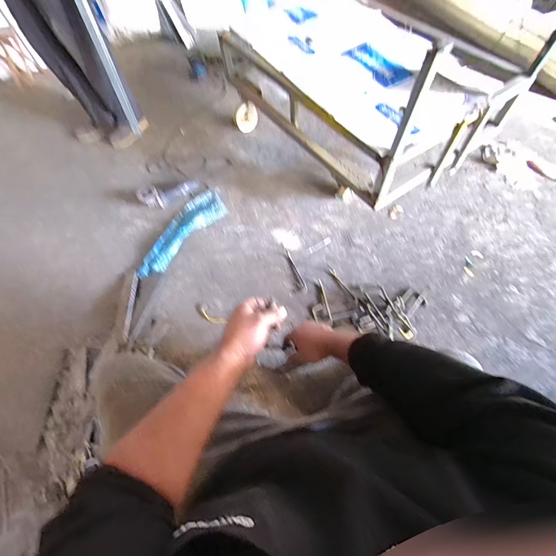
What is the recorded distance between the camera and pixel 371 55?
1.239 m

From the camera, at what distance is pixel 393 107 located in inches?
43.33

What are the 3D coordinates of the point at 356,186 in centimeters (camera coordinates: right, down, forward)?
(31.5, -36.5, 116.6)

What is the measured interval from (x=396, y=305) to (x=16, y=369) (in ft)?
4.715

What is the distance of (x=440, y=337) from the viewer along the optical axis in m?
1.046

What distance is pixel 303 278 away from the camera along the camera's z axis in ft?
3.900

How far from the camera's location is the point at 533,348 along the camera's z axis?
102.1 cm

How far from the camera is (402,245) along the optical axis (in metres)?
1.259

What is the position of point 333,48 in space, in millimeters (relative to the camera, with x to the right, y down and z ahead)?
(249, -1026, 1304)

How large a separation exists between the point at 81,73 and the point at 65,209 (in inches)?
25.53

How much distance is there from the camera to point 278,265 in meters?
1.232

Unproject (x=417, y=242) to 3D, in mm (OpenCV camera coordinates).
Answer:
(600, -154, 1256)

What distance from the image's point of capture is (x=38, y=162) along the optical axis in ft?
5.337

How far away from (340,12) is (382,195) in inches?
38.58

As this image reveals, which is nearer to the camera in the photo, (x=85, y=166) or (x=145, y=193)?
(x=145, y=193)

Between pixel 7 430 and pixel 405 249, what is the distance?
5.254 feet

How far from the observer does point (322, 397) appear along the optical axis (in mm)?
978

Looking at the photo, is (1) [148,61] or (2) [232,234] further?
(1) [148,61]

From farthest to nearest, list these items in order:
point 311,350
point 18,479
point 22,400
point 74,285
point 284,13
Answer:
point 284,13, point 74,285, point 22,400, point 18,479, point 311,350

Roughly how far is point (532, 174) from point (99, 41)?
7.100ft

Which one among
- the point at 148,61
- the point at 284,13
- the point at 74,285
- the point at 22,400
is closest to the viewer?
the point at 22,400

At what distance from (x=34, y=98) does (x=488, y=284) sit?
9.038ft

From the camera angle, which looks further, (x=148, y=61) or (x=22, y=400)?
(x=148, y=61)
